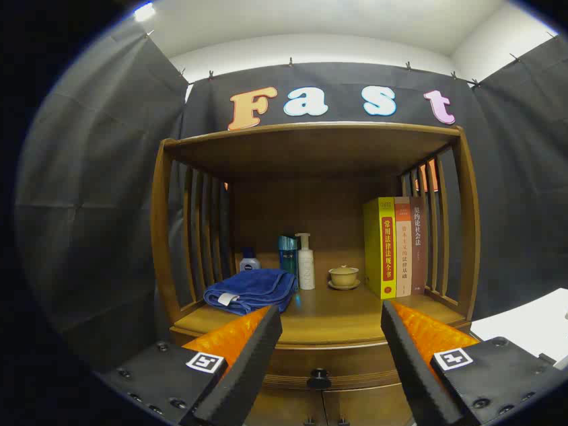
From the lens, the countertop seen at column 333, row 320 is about fifteen inches away.
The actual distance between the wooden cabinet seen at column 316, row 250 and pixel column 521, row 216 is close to fifty-one inches.
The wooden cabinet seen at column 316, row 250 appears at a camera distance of twenty-seven inches.
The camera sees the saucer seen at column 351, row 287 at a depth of twenty-two inches.
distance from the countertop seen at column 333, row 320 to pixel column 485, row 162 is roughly fifty-one inches
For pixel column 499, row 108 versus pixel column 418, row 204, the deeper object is pixel column 499, row 108.
